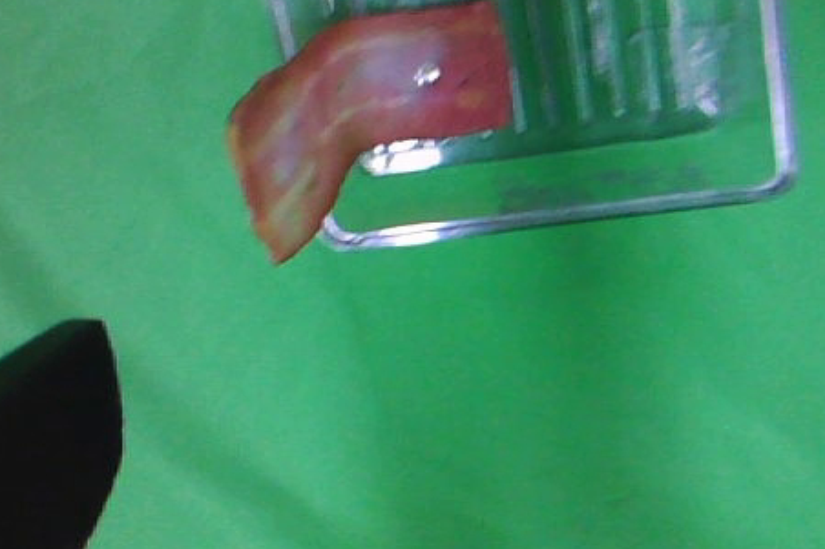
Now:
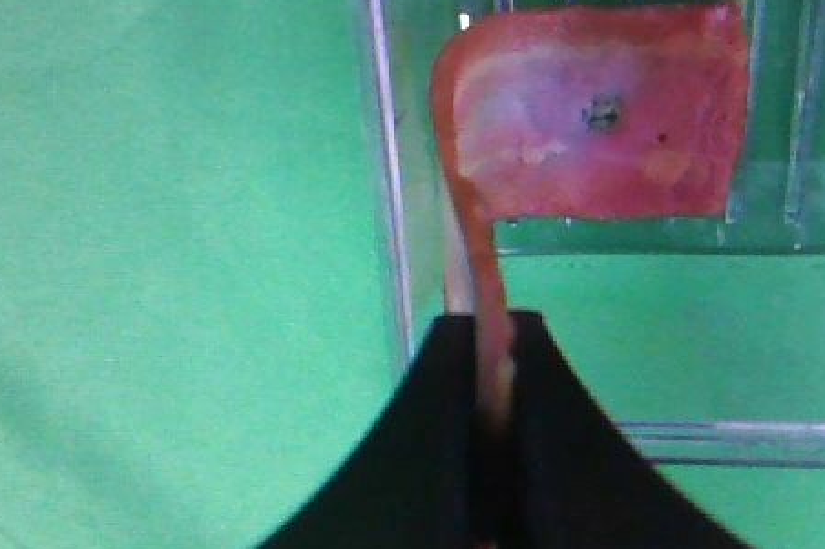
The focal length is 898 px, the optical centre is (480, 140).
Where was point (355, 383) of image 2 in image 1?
[299, 288]
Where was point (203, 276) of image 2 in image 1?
[193, 221]
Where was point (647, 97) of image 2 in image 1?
[449, 61]
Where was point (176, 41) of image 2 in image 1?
[169, 63]
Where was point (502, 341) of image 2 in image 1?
on the gripper
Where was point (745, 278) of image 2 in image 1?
[534, 174]
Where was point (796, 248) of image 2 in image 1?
[559, 150]
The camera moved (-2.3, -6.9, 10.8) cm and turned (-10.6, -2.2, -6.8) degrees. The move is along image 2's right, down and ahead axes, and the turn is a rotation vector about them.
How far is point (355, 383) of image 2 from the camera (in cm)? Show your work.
Match in image 1: (299, 288)
Lens distortion: small
With the camera's turn undone = (299, 288) rotated by (10.6, 2.2, 6.8) degrees = (330, 100)
Parallax in y = 100 − 383 = -283 px
Pixels from centre = 100 − 140 = -40 px
Depth = (focal length × move down − pixels from centre × move ahead) ÷ parallax = (898 × (-6.9) − (-40) × 10.8) ÷ (-283) = (-6196.2 − (-432)) ÷ (-283) = -5764.2 ÷ (-283) = 20.4 cm
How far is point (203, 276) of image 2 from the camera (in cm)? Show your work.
Match in image 1: (193, 221)
Lens distortion: small
With the camera's turn undone = (193, 221) rotated by (10.6, 2.2, 6.8) degrees = (232, 22)
Parallax in y = 22 − 276 = -254 px
Pixels from centre = 22 − 140 = -118 px
Depth = (focal length × move down − pixels from centre × move ahead) ÷ parallax = (898 × (-6.9) − (-118) × 10.8) ÷ (-254) = (-6196.2 − (-1274.4)) ÷ (-254) = -4921.8 ÷ (-254) = 19.4 cm
